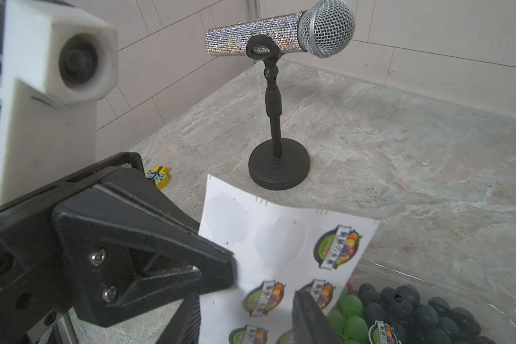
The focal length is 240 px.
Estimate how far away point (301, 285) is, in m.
0.109
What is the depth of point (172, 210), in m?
0.122
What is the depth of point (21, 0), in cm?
8.7
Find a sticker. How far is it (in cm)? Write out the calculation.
Position in the image: (262, 300)
Endpoints: (256, 288), (274, 308)
Size in the image = √((274 − 256)² + (308 − 288)²) = 27 px
Physical size ≈ 1.3 cm
Distance = focal length × physical size ÷ size in the image = 240 × 1.3 ÷ 27 = 11.6 cm
